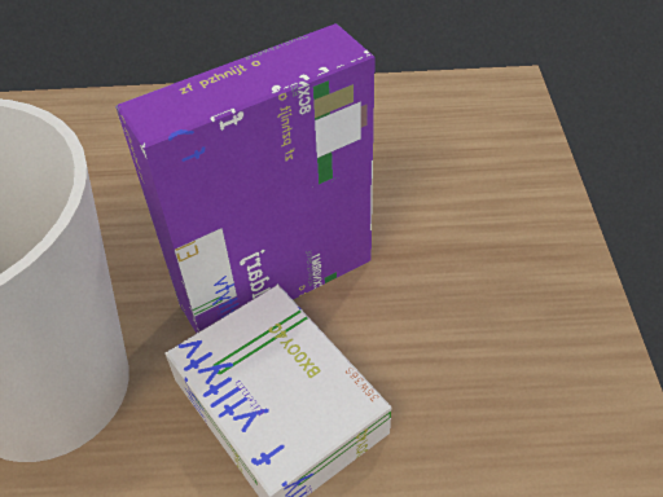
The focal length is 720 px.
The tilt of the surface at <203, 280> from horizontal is 90 degrees.
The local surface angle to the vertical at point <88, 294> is 7 degrees.
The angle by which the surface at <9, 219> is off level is 83 degrees.
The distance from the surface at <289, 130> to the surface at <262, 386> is 3.2 inches.
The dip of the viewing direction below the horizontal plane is 49 degrees.
